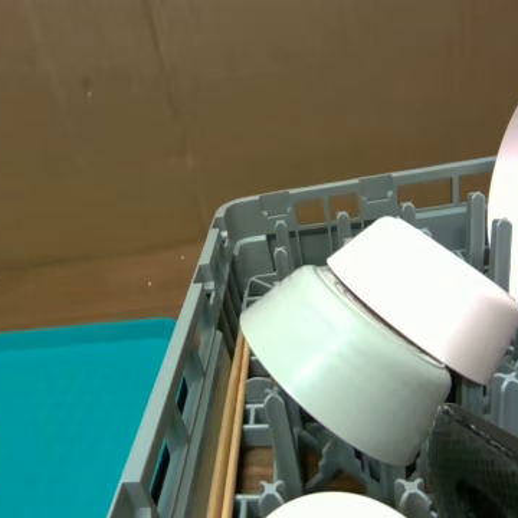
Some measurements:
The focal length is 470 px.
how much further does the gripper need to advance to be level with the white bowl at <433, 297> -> 0.141 meters
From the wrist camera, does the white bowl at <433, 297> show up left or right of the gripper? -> right
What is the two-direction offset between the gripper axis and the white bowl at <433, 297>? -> right by 0.118 meters; down by 0.048 meters
